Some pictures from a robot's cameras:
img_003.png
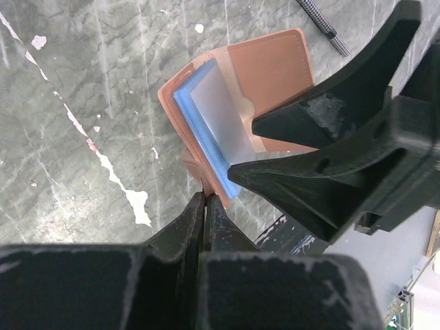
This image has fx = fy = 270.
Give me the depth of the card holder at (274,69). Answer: About 20.1 cm.
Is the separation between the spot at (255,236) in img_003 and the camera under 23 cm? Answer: No.
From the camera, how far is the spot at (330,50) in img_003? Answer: About 30.5 cm.
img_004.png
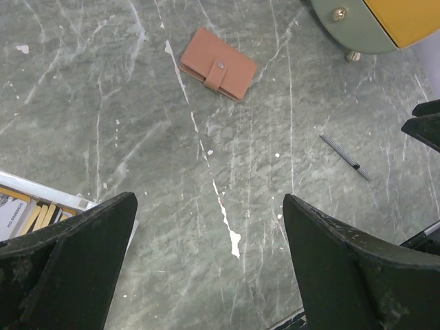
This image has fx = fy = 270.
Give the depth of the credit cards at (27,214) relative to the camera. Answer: About 27.2 cm.
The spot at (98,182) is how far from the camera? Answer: About 32.1 cm.
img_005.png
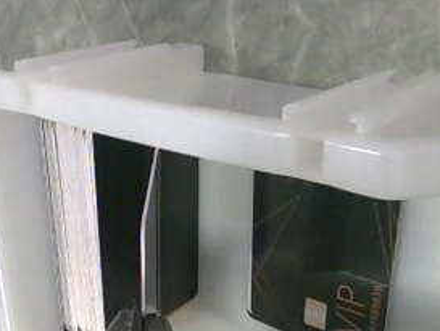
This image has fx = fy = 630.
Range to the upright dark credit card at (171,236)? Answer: About 23.7 cm.
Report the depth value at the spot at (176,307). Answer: About 25.2 cm.
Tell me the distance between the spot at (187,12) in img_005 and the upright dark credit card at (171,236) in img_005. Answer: About 8.1 cm.
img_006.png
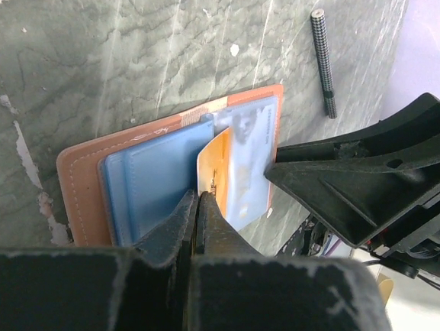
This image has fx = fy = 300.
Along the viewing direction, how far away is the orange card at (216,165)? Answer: About 16.5 cm.
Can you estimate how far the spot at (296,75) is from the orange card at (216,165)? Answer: About 11.9 cm.
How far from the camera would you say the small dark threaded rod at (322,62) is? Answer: About 25.9 cm.
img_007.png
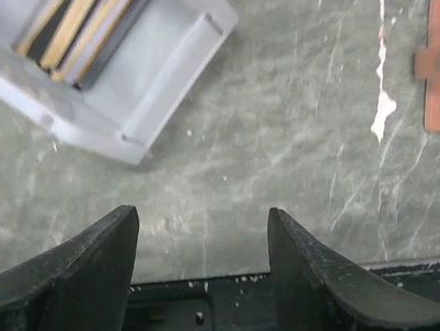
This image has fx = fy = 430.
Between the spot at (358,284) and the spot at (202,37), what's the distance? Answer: About 21.5 cm.
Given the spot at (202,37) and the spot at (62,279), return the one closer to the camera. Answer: The spot at (62,279).
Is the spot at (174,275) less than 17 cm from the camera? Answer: No.
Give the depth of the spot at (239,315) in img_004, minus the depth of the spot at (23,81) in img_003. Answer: 19.4 cm.
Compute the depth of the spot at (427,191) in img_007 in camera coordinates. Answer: About 35.0 cm.
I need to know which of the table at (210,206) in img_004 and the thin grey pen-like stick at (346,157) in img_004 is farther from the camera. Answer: The thin grey pen-like stick.
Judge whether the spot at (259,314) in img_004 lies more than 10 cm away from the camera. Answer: Yes.
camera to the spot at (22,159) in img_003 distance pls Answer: About 16.8 cm.
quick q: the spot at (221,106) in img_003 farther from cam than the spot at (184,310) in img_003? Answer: Yes.
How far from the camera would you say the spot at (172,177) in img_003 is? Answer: About 23.1 cm.
